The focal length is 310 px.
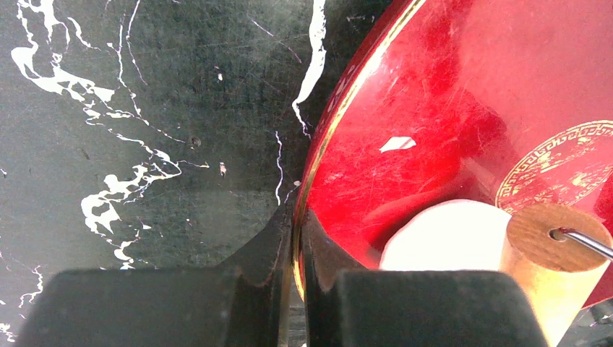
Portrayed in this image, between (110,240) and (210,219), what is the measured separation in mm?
56

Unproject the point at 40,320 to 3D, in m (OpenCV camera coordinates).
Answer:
(-0.026, 0.014, 0.031)

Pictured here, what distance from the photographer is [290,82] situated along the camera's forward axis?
0.408 ft

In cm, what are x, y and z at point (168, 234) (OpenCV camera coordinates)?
(-7.2, 3.2, 16.9)

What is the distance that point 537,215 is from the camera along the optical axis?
118 mm

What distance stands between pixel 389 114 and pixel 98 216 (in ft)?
0.482

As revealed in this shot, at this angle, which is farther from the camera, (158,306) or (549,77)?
(549,77)

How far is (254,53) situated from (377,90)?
0.048m

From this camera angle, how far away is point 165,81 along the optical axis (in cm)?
11.8

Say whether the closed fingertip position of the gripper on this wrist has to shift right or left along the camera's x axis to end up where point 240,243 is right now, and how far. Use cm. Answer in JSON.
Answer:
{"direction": "left", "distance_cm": 3.3}

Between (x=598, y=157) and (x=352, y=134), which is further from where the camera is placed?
(x=598, y=157)

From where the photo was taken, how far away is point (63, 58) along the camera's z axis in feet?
0.354

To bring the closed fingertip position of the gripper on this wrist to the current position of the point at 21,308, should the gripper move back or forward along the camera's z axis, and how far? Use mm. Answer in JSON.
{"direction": "forward", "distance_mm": 46}

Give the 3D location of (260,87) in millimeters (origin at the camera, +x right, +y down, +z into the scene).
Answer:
(-16, -35, 124)

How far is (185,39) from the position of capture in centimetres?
10.9

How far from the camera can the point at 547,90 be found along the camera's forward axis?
132mm

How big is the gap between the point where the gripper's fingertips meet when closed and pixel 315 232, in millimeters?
43

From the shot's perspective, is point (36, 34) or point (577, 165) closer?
point (36, 34)

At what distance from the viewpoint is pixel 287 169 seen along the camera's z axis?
15.2 centimetres

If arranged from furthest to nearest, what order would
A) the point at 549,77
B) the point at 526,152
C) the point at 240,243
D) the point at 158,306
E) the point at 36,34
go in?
the point at 240,243
the point at 526,152
the point at 549,77
the point at 36,34
the point at 158,306

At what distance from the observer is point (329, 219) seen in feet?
0.512

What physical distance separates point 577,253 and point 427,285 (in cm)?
11.1

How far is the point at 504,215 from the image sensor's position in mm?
162

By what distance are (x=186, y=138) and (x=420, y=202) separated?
11.8cm

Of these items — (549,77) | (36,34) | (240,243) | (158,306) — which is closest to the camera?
(158,306)

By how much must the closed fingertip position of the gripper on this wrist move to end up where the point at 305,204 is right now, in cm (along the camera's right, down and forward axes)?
(0.4, -0.7, -2.3)
